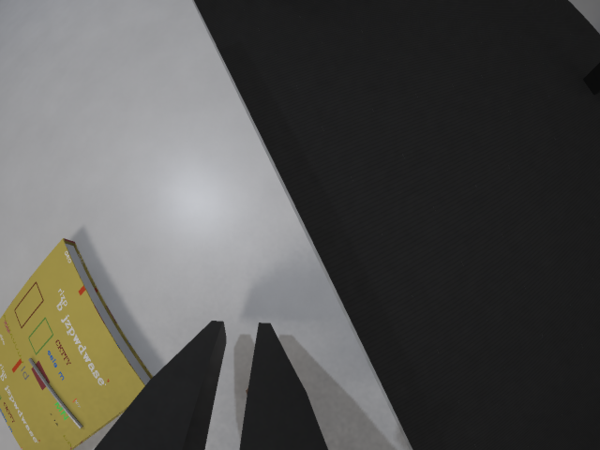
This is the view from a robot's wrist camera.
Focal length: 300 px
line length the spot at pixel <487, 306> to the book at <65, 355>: 52.2in
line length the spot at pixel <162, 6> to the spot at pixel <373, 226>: 40.3in
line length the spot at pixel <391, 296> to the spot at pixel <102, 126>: 41.8in
